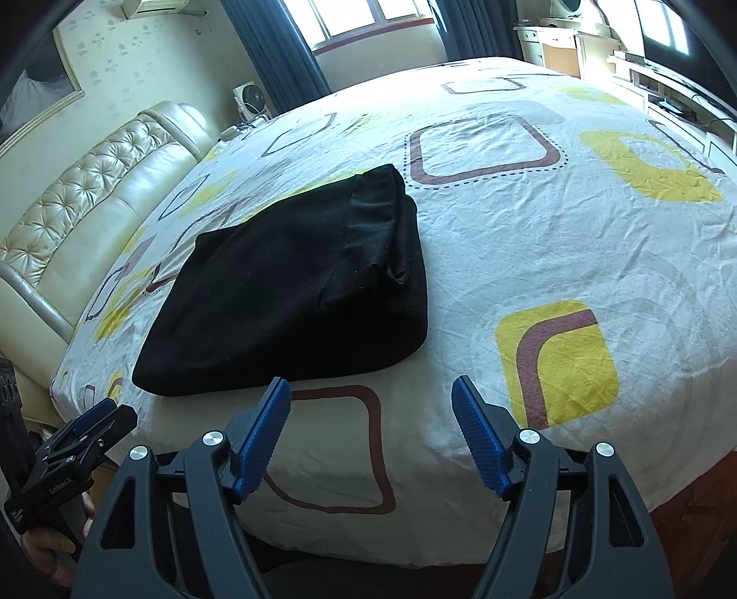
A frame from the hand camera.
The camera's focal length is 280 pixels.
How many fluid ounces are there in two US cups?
There are 16 US fluid ounces in two US cups.
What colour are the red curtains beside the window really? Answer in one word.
Blue
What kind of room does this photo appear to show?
It appears to be a bedroom.
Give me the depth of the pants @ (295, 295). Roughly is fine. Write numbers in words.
one hundred eighty-six millimetres
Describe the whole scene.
A folded black piece of fabric lies on a bed covered with a white sheet patterned in yellow and brown rounded squares. The bed has a cream tufted headboard, and a window with curtains is in the background. Dark gripper jaws with blue tips reach in from the bottom of the view.
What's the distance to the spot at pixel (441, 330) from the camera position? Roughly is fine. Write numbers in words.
one hundred eighty-eight millimetres
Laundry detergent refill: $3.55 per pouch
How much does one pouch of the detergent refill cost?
One pouch costs $3.55.
